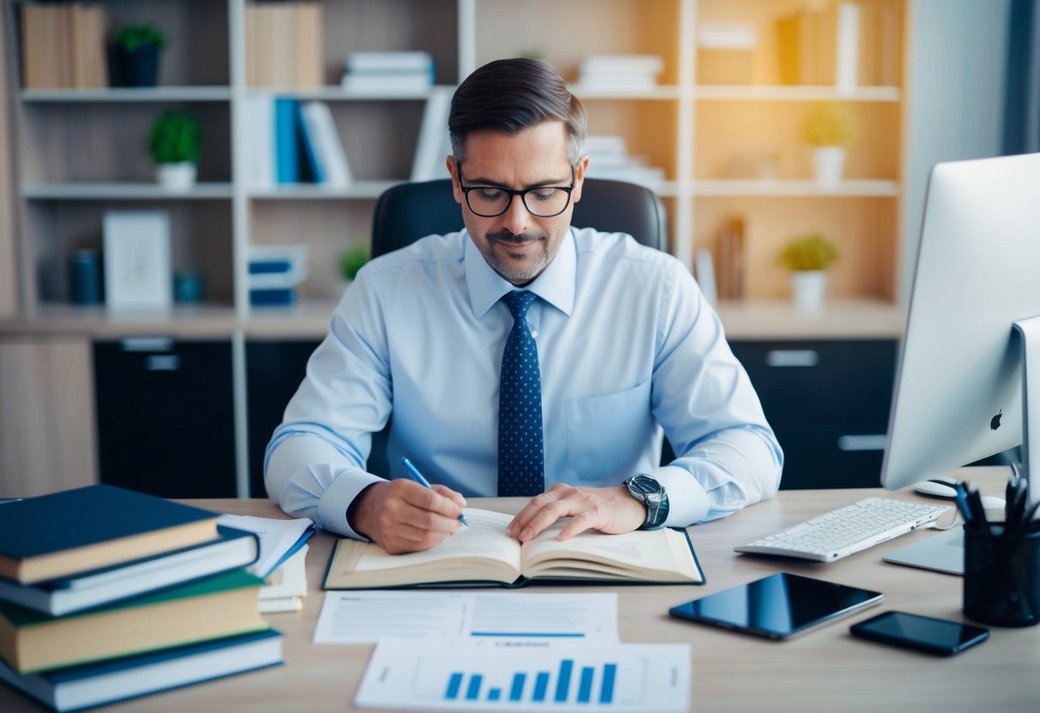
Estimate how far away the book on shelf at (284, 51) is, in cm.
319.1
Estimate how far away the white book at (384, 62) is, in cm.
320.5
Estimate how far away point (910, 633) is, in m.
1.025
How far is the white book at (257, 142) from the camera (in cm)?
320.3
